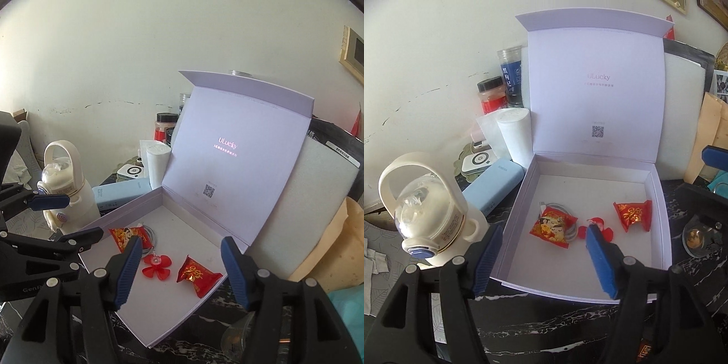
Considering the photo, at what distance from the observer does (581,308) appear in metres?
0.182

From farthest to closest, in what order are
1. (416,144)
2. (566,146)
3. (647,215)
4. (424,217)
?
1. (416,144)
2. (566,146)
3. (647,215)
4. (424,217)

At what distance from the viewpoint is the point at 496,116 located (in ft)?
0.948

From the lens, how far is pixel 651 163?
10.20 inches

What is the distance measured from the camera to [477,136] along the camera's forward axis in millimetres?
389

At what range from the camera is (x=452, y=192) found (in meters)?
0.138

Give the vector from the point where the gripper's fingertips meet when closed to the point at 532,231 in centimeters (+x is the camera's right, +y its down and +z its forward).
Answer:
(-1.5, 3.1, 8.3)

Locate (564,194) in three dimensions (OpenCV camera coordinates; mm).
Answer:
(32, 22, 307)

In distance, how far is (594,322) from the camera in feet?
0.542

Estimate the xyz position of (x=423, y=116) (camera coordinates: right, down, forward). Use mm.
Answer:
(-334, -179, 356)

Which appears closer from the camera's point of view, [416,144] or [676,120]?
[676,120]

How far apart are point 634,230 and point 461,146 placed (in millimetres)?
484

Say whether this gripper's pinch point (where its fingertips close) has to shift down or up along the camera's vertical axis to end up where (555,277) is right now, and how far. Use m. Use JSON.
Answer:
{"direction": "down", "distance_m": 0.103}

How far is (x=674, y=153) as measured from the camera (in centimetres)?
25.8

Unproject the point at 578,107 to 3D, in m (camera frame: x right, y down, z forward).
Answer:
(0.052, -0.116, 0.249)

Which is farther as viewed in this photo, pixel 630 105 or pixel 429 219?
pixel 630 105

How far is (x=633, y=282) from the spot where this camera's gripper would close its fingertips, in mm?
83

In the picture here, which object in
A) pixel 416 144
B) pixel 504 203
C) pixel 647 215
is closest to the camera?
pixel 647 215

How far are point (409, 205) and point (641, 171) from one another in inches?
13.42

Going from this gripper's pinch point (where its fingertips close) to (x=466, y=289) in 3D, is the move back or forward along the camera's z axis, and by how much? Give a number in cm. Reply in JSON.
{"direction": "back", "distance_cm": 7.2}

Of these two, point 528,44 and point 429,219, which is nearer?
point 429,219

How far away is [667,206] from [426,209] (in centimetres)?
36.5

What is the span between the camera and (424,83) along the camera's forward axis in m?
0.298

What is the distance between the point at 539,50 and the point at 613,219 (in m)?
0.300

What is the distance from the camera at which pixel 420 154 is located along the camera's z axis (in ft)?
0.397

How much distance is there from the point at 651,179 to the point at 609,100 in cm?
15.3

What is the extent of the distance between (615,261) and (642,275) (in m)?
0.017
